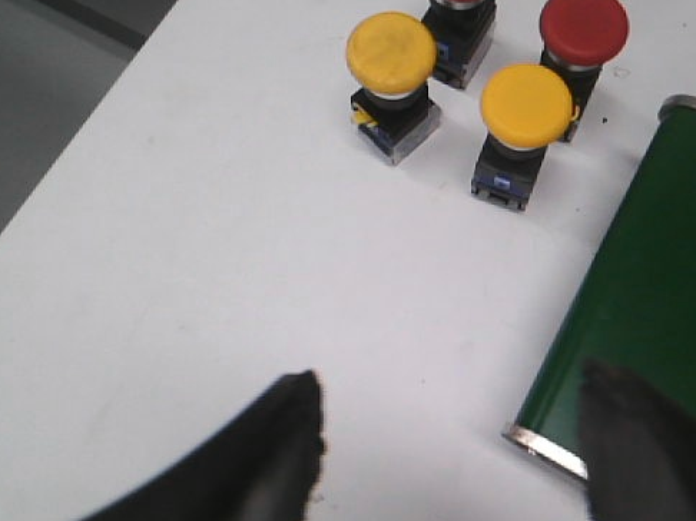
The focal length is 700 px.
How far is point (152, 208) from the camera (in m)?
0.350
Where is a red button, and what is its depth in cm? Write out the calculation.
Position in the image: (583, 20)
Endpoints: (540, 25), (627, 25)
Size in the image = 627 - 540 = 87 px
True size ≈ 3.7 cm
Distance from the camera = focal length × true size / size in the image = 700 × 3.7 / 87 = 29.8 cm
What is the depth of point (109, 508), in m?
0.078
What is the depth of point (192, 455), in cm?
9.2
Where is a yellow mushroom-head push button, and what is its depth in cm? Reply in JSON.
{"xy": [388, 47], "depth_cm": 29.7}
